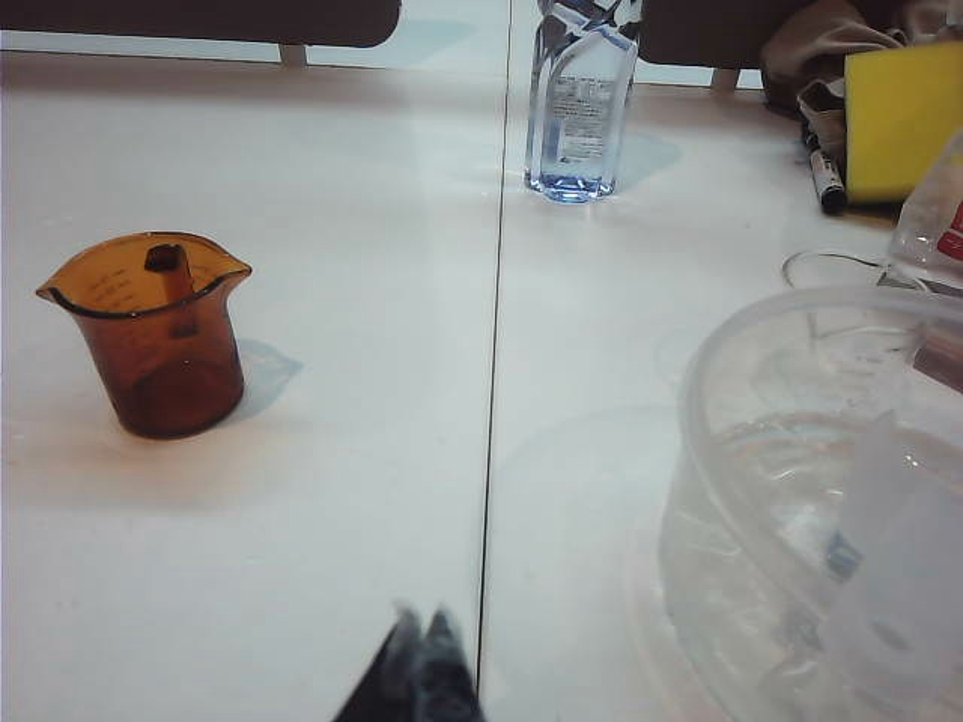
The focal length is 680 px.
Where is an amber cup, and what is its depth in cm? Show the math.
Location: (145, 294)
Endpoints: (117, 238), (229, 413)
Apparent size = sqrt((229 - 117)^2 + (413 - 238)^2) = 208 px
Physical size ≈ 8.0 cm
Distance = focal length * physical size / apparent size = 680 * 8.0 / 208 = 26.2 cm
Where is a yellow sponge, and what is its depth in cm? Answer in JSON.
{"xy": [905, 94], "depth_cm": 43.6}
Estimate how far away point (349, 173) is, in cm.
46.8
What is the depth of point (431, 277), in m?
0.370
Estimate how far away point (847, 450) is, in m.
0.248
